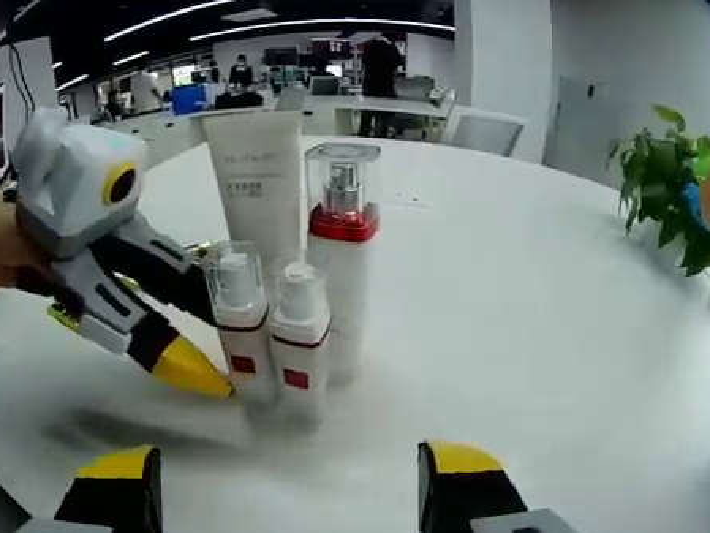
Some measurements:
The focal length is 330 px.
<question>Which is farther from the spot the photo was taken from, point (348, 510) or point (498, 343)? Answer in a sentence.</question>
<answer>Between point (348, 510) and point (498, 343), the one lying at greater depth is point (498, 343).</answer>
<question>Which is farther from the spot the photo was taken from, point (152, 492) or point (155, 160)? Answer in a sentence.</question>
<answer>Between point (152, 492) and point (155, 160), the one lying at greater depth is point (155, 160).</answer>
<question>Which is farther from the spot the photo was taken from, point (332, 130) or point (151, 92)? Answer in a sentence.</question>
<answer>Between point (332, 130) and point (151, 92), the one lying at greater depth is point (151, 92).</answer>
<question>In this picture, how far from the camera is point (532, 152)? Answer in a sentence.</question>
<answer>The depth of point (532, 152) is 2.59m.</answer>
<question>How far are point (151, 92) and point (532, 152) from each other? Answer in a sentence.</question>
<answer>Going straight from point (151, 92) to point (532, 152) covers 4.49m.</answer>
